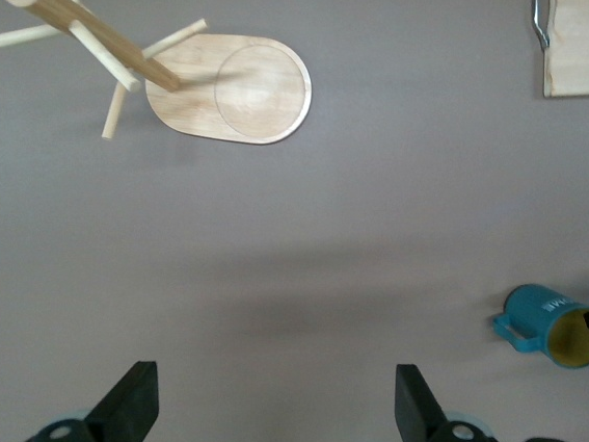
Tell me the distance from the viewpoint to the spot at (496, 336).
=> About 57.5 cm.
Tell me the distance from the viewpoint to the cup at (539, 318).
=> About 48.6 cm.
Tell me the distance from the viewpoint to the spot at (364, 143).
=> About 54.4 cm.
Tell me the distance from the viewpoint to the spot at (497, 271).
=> About 56.3 cm.
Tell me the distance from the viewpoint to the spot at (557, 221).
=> About 55.1 cm.
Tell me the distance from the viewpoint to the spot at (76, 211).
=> About 56.7 cm.
